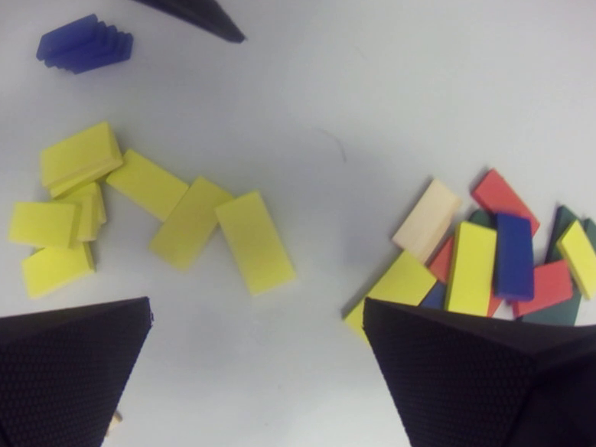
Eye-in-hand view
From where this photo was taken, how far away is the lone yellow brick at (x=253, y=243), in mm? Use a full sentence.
The camera is separated from the lone yellow brick at (x=253, y=243) by 150 mm.
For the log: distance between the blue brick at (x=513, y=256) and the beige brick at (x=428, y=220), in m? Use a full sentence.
The blue brick at (x=513, y=256) and the beige brick at (x=428, y=220) are 0.046 m apart.
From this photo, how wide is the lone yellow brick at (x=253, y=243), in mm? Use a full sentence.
To grasp the lone yellow brick at (x=253, y=243), the gripper must open about 21 mm.
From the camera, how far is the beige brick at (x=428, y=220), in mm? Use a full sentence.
The distance between the lens and the beige brick at (x=428, y=220) is 149 mm.
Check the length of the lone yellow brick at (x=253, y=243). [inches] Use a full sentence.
Measured along its longest side, the lone yellow brick at (x=253, y=243) is about 1.6 in.
